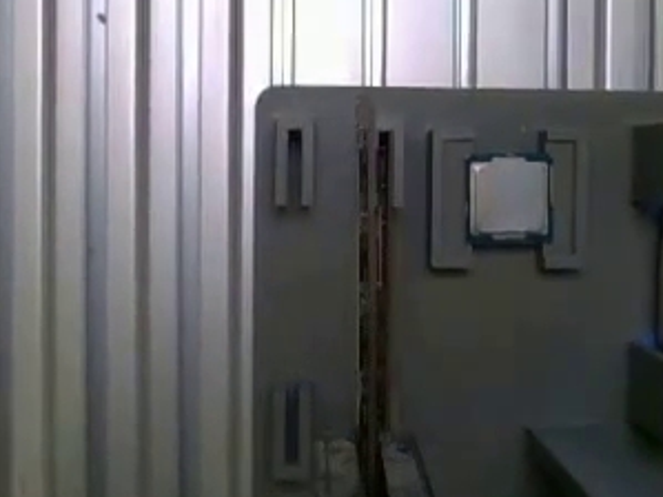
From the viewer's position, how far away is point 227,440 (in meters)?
0.380

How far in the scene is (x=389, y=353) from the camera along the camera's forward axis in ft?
1.214

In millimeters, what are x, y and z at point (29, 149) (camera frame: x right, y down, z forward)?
(-128, -42, 365)

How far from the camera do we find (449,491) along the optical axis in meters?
0.381

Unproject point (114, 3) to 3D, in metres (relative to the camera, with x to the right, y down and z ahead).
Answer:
(-0.092, -0.104, 0.362)

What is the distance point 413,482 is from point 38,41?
29.3 cm

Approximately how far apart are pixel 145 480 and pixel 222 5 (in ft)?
0.675

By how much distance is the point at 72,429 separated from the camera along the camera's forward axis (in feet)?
1.237

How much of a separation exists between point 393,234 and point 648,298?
0.113 meters

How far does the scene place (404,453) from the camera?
0.485ft

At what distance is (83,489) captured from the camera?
379 mm

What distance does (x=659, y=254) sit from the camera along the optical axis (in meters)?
0.377

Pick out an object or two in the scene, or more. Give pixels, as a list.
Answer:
- ram (373, 287)

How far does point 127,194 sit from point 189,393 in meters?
0.090

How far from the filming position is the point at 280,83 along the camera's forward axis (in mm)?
368
